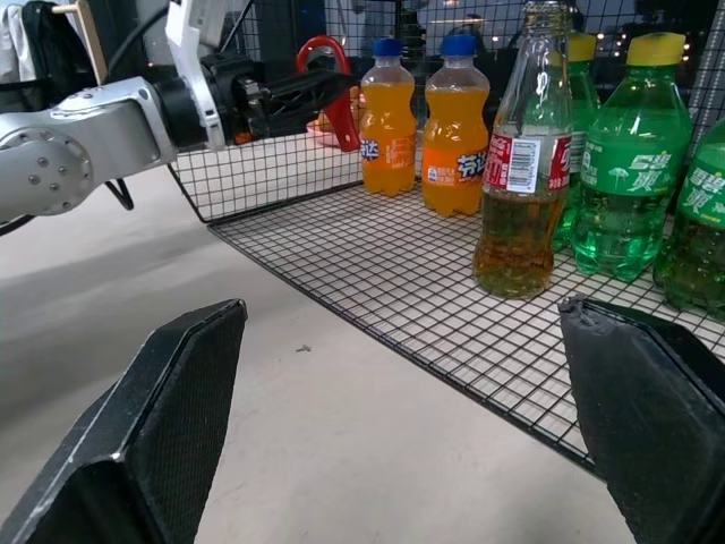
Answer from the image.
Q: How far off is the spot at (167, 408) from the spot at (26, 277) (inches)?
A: 15.1 inches
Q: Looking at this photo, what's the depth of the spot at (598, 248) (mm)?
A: 321 millimeters
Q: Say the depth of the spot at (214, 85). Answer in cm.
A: 30.6 centimeters
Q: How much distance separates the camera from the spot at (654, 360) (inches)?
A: 2.7 inches
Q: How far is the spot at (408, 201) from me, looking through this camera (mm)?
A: 484 millimeters
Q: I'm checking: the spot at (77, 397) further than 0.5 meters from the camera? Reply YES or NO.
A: NO
